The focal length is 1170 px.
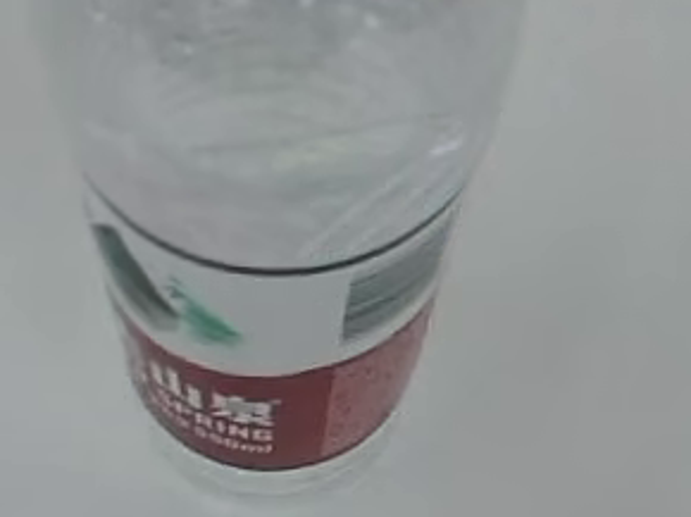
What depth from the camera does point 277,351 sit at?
18.4cm

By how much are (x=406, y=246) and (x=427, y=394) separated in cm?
12.5

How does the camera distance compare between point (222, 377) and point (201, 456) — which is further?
point (201, 456)

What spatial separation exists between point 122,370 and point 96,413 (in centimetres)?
1.3

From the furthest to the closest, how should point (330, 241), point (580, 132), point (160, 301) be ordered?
point (580, 132) > point (160, 301) > point (330, 241)

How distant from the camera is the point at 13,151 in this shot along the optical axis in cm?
31.1

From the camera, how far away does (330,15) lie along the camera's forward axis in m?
0.135

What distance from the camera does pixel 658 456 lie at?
28.1cm

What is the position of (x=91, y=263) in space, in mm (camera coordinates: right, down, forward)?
(-65, 1, 297)

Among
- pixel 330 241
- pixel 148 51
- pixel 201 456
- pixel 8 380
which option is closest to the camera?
pixel 148 51

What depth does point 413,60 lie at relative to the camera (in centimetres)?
13.9

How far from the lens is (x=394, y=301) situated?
0.599 ft

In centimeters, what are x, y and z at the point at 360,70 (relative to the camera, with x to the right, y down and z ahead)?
(0.2, -2.2, 13.7)

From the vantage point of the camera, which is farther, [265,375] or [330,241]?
[265,375]

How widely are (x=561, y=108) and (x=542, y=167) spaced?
0.020 metres

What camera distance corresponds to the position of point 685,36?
340 mm

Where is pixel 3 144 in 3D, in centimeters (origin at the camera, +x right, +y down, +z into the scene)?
(-9.1, -3.0, 31.2)

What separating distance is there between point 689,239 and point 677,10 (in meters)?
0.075

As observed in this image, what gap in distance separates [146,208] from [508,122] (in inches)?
7.30

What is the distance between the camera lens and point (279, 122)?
138 mm

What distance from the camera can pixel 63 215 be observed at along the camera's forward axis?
303 mm

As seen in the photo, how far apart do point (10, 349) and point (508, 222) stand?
0.131 m

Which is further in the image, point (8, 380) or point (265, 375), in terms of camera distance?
point (8, 380)
